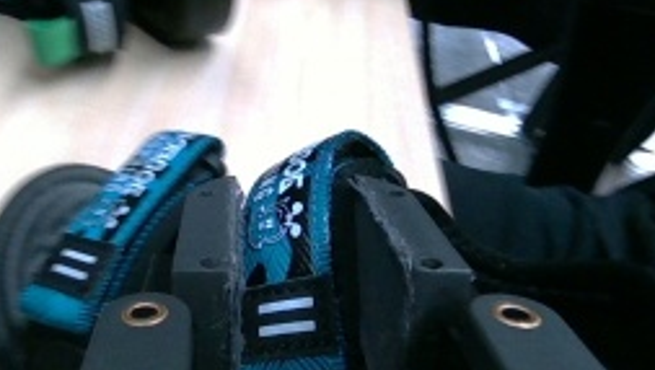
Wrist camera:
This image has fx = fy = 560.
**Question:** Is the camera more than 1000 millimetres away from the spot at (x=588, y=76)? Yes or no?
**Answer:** No

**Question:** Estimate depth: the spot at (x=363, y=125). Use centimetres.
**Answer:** 28.5 centimetres

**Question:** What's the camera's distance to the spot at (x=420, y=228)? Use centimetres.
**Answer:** 9.2 centimetres

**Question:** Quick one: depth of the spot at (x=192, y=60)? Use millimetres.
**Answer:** 282 millimetres

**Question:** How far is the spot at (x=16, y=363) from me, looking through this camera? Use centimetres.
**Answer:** 13.7 centimetres

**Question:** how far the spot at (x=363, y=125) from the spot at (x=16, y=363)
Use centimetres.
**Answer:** 19.4 centimetres

